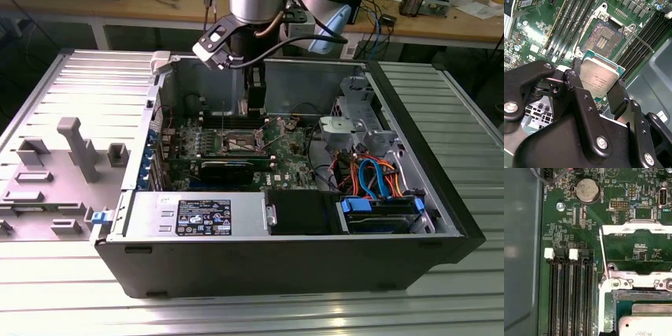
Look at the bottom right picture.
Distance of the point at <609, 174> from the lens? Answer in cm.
About 25.9 centimeters.

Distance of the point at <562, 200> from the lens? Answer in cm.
About 26.9 centimeters.

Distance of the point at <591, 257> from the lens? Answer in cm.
About 26.3 centimeters.

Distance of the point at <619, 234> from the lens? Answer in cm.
About 25.9 centimeters.

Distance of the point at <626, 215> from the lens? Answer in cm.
About 25.8 centimeters.

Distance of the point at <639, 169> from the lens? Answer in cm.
About 25.3 centimeters.

